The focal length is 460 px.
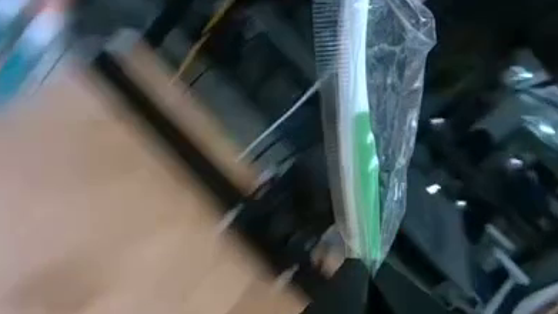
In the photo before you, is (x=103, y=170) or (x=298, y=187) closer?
(x=103, y=170)

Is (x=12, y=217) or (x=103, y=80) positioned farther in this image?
(x=103, y=80)

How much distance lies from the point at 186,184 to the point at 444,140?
119.73 inches

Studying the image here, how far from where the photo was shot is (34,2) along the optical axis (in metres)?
0.467

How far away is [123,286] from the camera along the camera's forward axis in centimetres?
43.0

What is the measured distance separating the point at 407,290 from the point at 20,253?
0.381 m

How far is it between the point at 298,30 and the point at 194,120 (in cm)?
44.5

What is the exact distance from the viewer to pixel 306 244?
2.093ft

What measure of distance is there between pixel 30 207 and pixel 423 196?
1023 millimetres

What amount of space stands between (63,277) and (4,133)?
0.165 meters

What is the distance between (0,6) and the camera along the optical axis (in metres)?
0.446

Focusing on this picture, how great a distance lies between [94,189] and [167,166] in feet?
0.455

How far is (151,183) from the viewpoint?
0.574 metres

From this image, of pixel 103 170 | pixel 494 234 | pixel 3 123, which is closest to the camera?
pixel 3 123

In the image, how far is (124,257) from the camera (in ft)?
1.493

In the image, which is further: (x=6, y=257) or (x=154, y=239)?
(x=154, y=239)

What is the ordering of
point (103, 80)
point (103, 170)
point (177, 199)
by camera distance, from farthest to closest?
point (103, 80) > point (177, 199) > point (103, 170)

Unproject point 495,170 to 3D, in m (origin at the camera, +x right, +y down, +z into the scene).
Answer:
(1.601, 0.097, 3.282)

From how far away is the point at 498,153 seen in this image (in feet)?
10.687

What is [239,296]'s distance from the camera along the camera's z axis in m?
0.533

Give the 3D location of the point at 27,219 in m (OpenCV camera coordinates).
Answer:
(-0.215, 0.054, 0.412)

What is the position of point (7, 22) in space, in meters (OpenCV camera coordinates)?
(-0.243, -0.120, 0.449)

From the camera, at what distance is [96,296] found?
400 mm
